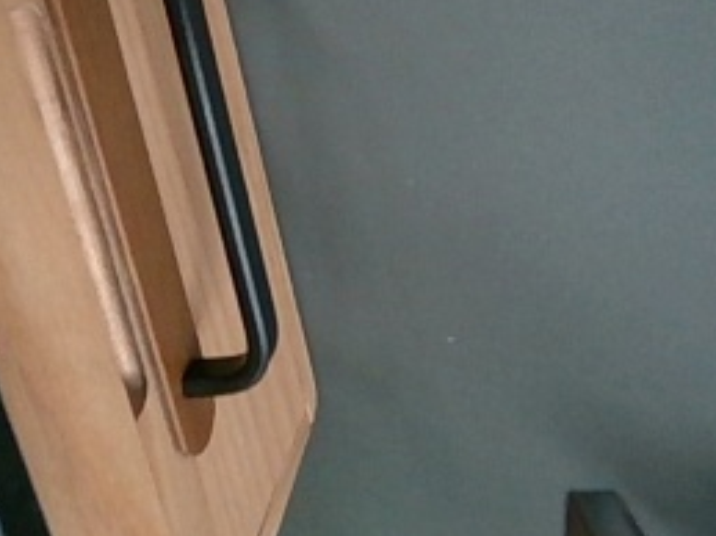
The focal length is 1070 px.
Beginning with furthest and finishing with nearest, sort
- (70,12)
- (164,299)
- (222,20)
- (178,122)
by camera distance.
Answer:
(222,20), (178,122), (164,299), (70,12)

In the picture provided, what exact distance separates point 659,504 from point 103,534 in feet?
0.966

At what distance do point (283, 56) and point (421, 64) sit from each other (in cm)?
5.6

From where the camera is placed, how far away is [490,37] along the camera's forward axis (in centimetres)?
40.3

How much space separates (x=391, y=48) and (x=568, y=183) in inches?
3.49

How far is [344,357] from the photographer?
0.486 metres

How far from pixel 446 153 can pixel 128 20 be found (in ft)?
0.521

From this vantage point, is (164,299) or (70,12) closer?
(70,12)

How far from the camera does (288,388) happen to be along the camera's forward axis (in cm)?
44.9

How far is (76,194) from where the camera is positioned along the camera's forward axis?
0.273 meters

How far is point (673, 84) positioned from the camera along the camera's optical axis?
400mm

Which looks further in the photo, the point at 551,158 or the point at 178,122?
the point at 551,158

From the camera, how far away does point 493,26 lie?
400 millimetres

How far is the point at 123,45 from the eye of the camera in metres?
0.307

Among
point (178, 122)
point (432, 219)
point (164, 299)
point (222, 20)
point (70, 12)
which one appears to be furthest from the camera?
point (432, 219)

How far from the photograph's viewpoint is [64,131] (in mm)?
270

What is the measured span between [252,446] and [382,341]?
9.8cm

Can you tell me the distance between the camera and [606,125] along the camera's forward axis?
0.412 m

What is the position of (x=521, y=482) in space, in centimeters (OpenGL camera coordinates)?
(7.3, -9.5, -50.0)

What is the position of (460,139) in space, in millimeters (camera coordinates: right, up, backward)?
(40, 52, -425)

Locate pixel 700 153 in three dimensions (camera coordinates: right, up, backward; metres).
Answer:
(0.130, 0.045, -0.411)

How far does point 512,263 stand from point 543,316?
0.027 meters
